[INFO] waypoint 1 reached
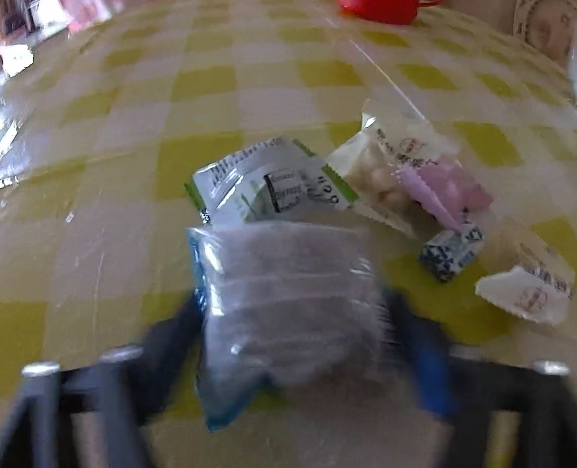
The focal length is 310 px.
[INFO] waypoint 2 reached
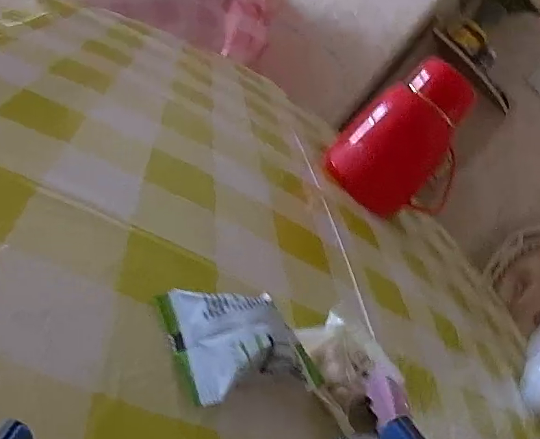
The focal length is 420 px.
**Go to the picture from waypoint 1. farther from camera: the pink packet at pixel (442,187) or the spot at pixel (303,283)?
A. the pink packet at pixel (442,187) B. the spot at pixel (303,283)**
A

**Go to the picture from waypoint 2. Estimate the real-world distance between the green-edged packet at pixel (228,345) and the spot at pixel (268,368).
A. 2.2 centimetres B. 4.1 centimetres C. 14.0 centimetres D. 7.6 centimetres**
A

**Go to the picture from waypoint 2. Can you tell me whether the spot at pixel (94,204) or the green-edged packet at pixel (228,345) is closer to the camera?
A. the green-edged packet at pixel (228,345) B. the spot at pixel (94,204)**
A

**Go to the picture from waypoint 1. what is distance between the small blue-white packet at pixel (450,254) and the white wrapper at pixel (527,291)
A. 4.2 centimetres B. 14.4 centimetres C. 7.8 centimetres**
A

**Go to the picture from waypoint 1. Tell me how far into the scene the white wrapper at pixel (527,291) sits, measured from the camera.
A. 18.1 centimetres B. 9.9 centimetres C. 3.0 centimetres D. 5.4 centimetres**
B

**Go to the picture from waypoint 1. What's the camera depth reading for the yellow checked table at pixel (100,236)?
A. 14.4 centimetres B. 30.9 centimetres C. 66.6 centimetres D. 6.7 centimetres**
A

